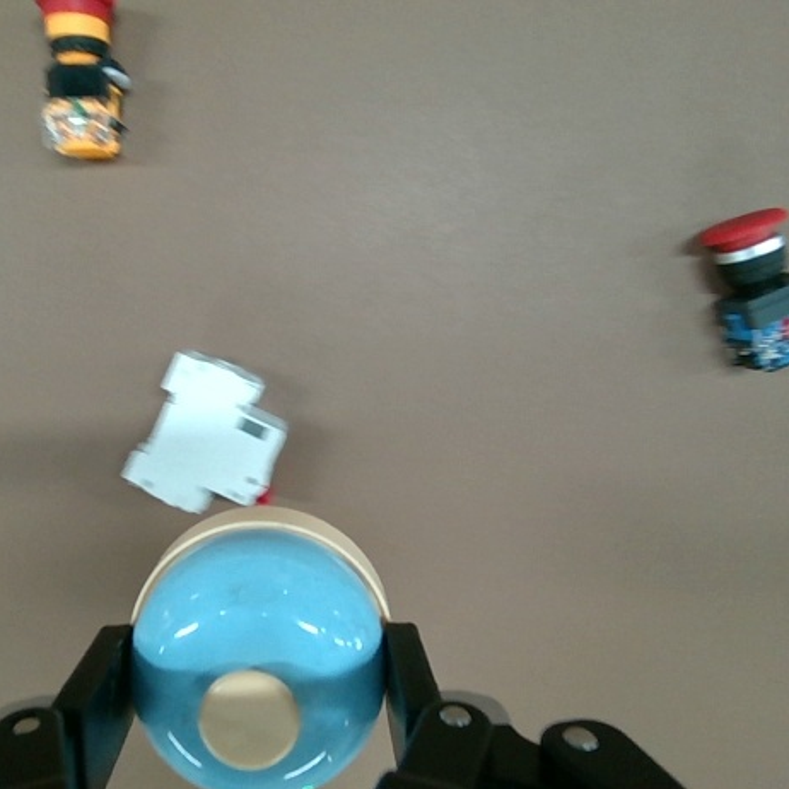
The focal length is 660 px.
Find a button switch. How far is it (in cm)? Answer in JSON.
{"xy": [77, 86], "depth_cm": 32.1}
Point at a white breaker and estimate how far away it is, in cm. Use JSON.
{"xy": [205, 436], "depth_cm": 34.0}
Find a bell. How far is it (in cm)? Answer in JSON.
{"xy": [258, 658], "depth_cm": 12.9}
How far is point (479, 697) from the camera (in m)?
0.397
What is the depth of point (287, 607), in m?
0.134
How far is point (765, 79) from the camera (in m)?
0.340
